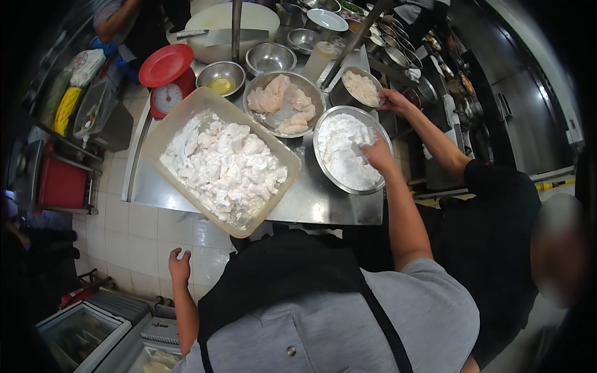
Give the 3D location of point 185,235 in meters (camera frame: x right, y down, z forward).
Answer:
(-0.799, 0.291, 1.159)

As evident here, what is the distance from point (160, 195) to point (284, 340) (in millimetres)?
501

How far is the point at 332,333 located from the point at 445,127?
60.45 inches

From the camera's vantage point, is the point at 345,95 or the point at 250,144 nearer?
the point at 250,144

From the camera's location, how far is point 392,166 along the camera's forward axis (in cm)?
39.9

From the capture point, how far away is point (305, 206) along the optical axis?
547mm

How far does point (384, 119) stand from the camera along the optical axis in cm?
139.5

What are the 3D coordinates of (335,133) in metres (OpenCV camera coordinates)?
(0.109, -0.181, 0.542)

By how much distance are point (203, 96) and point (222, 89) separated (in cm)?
10.6

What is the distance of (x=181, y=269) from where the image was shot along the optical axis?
43.1 centimetres

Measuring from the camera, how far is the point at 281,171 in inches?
20.57

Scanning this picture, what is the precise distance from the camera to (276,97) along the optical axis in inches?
19.46

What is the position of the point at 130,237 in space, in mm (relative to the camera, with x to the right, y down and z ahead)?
(-1351, 347, 1053)

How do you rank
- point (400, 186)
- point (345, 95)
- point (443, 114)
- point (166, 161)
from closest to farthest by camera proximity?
1. point (400, 186)
2. point (166, 161)
3. point (345, 95)
4. point (443, 114)

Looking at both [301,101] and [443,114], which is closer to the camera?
[301,101]

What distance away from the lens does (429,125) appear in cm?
47.1

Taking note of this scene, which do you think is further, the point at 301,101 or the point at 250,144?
the point at 301,101

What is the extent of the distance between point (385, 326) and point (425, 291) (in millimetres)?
67

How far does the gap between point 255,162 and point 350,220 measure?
333 millimetres

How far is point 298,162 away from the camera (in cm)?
44.9

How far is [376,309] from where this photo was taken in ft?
0.565

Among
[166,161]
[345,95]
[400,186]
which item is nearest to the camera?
[400,186]

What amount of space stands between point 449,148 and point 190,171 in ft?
2.443
